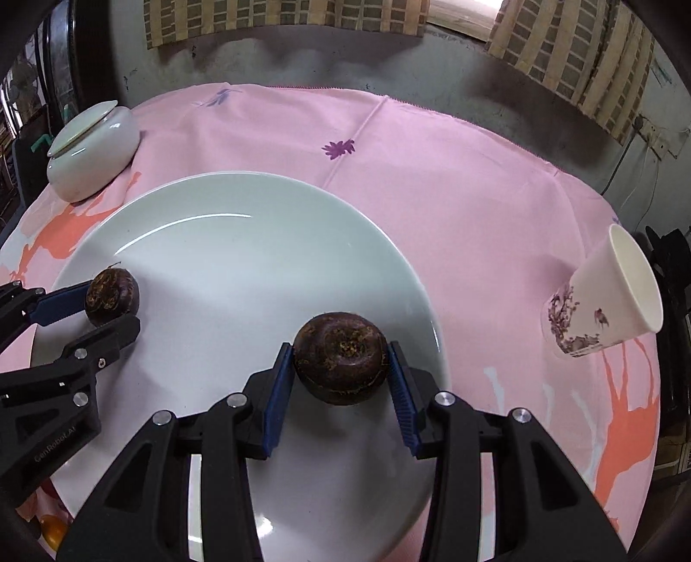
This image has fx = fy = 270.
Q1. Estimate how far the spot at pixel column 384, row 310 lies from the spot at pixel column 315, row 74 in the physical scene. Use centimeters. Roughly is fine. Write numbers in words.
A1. Eighty-one centimetres.

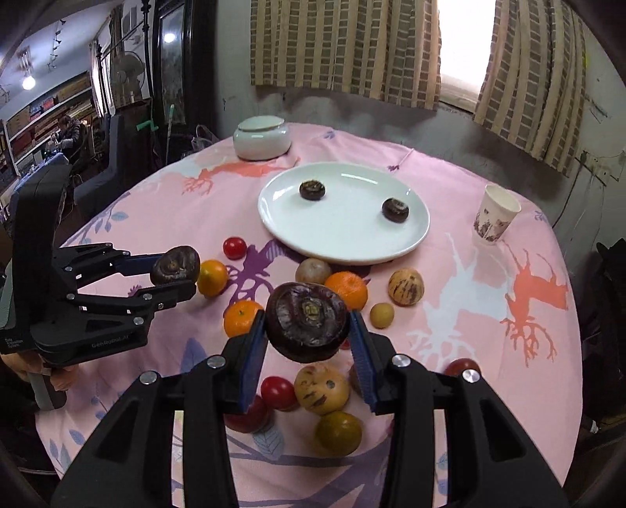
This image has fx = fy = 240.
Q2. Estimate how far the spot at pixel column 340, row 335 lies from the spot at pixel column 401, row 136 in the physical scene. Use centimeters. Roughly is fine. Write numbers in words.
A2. One hundred seven centimetres.

